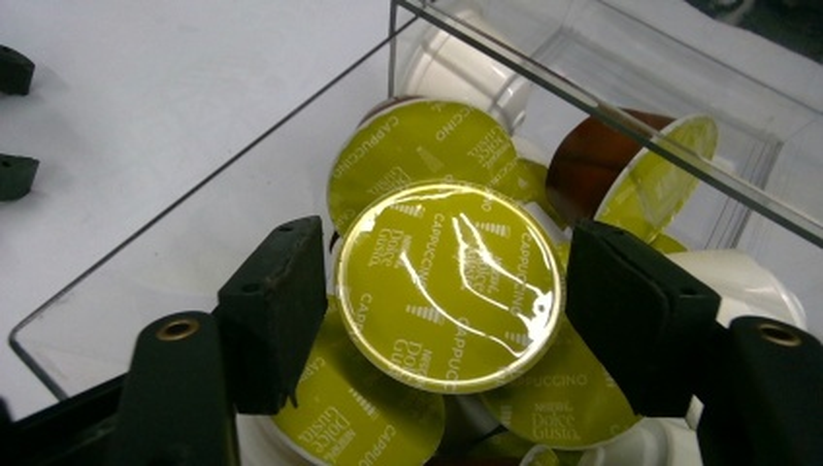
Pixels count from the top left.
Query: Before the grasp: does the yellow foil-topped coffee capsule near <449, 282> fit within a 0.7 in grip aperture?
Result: No
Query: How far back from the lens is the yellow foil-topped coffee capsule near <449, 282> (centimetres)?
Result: 8.7 cm, roughly.
